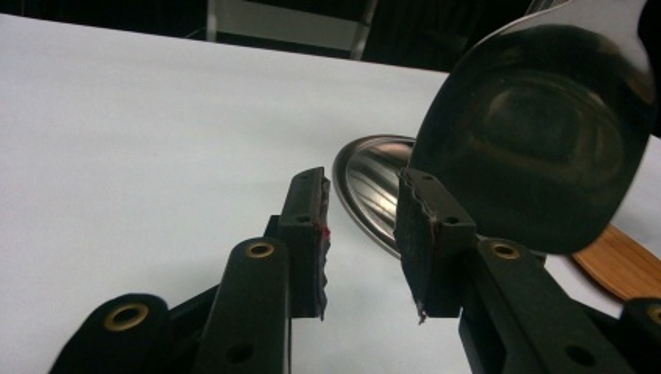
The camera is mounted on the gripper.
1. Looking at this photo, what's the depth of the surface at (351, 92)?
Roughly 336 mm
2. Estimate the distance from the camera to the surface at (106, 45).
Roughly 284 mm
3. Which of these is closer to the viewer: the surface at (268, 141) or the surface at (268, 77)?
The surface at (268, 141)
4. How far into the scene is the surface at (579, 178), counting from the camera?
Roughly 169 mm
